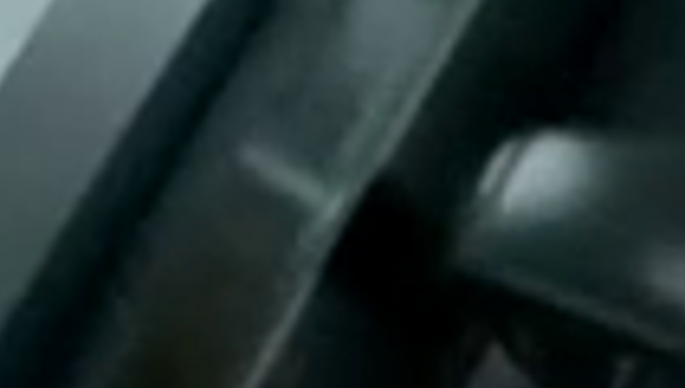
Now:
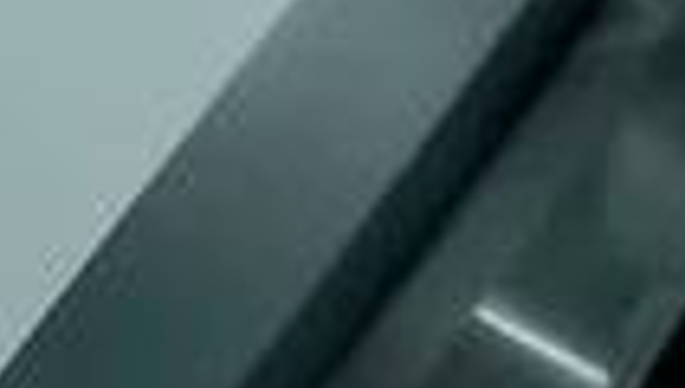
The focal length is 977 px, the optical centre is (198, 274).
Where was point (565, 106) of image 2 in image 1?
[272, 52]
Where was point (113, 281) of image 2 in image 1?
out of view
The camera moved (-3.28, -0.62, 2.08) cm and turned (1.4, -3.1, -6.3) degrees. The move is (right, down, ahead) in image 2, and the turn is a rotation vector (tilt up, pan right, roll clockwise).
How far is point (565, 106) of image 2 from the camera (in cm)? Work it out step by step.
Same point in image 1: (272, 52)
Lens distortion: too large to triangulate
Depth ≈ 15.3 cm
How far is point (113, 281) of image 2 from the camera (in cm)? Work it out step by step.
Same point in image 1: out of view, so can't triangulate
Depth ≈ 18.3 cm
